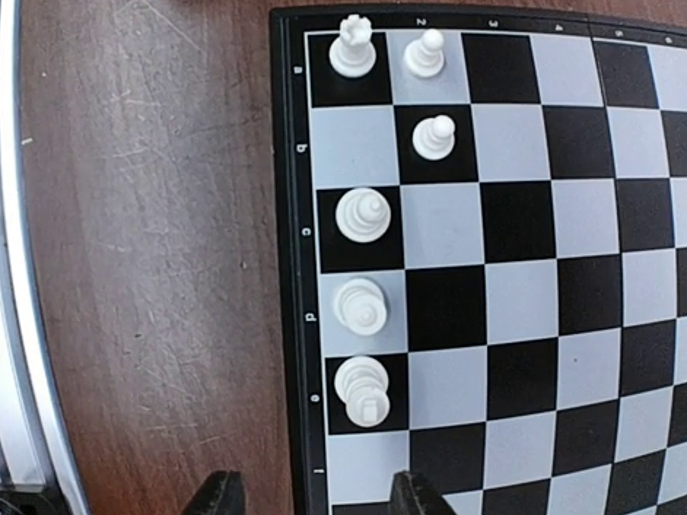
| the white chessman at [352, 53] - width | 1.7 cm |
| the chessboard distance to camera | 18.1 cm |
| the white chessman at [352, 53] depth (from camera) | 17.5 cm |
